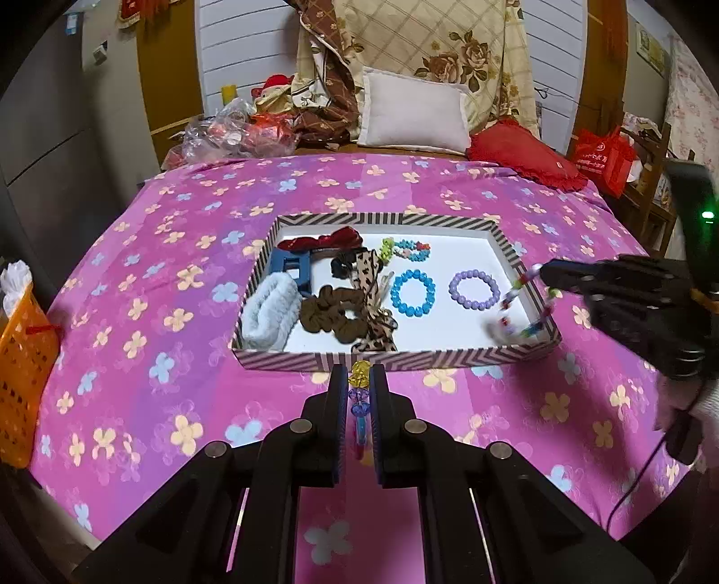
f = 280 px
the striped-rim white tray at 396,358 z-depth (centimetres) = 23
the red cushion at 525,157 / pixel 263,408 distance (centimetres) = 91
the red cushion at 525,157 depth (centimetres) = 65
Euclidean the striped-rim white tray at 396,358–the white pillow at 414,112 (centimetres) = 91
